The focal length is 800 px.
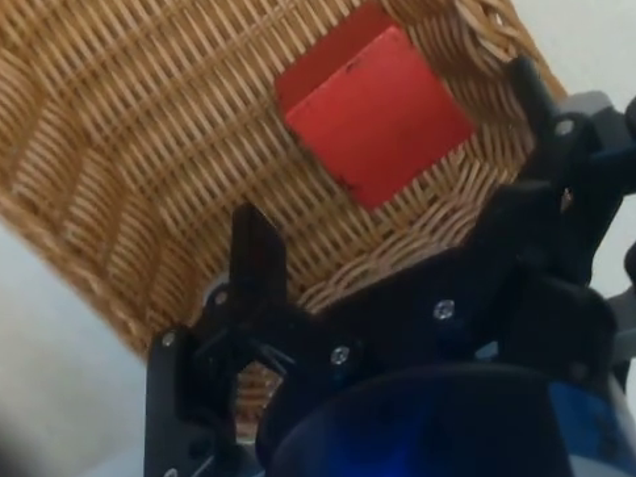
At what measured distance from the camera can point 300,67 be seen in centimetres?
30.7

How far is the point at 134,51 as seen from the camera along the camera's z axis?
12.52 inches

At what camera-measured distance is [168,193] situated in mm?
345

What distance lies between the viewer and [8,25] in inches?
12.12

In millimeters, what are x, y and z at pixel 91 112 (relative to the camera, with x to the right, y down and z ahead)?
(-93, -52, 326)

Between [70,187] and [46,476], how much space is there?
202mm

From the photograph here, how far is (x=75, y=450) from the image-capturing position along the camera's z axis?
1.401ft

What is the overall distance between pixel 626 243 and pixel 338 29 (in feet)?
0.601

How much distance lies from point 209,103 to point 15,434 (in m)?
0.217

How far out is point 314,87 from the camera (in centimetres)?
27.8

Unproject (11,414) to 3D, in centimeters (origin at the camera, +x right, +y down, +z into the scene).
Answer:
(-16.0, 9.2, 41.1)

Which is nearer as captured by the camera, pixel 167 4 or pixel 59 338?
pixel 167 4

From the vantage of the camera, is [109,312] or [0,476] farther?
[0,476]

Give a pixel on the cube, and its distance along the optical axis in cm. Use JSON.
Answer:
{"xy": [372, 101], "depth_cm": 27.8}

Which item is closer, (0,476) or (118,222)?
(118,222)

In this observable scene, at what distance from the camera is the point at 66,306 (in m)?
0.383

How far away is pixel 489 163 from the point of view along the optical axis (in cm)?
34.7

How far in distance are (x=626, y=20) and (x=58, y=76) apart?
23.3 cm
